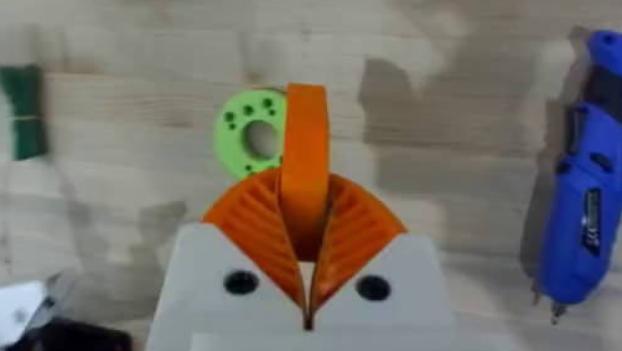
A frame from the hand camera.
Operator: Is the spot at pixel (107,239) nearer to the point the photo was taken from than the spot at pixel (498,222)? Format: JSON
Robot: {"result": false}
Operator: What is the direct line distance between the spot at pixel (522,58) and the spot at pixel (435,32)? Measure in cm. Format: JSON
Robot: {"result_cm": 7.1}
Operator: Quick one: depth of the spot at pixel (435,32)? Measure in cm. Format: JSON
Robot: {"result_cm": 36.8}
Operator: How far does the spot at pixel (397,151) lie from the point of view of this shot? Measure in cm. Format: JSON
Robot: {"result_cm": 40.1}
